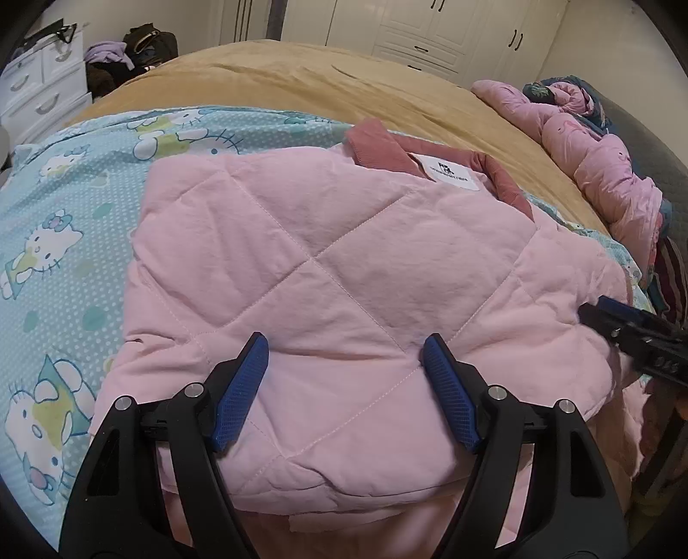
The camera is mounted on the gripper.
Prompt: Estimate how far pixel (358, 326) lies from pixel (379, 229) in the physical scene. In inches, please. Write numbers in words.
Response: two inches

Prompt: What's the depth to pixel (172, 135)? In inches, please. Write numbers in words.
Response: nine inches

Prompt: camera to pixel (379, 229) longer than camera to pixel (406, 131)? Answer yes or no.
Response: no

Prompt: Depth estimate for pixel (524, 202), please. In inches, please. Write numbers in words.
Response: ten inches

